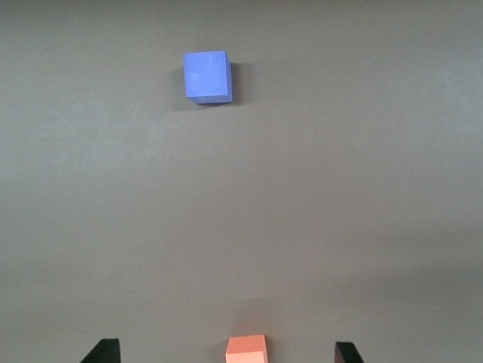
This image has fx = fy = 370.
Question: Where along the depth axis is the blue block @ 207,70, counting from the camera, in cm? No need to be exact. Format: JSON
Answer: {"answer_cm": 51}

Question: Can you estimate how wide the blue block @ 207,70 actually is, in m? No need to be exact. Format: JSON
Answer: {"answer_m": 0.06}

